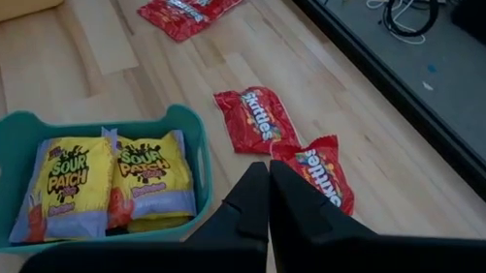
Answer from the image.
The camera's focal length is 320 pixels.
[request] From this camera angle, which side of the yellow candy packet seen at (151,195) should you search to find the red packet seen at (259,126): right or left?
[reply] right
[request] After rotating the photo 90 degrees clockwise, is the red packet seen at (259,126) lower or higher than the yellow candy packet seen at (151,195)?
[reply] lower
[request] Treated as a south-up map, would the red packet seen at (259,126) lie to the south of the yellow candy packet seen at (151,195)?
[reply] yes
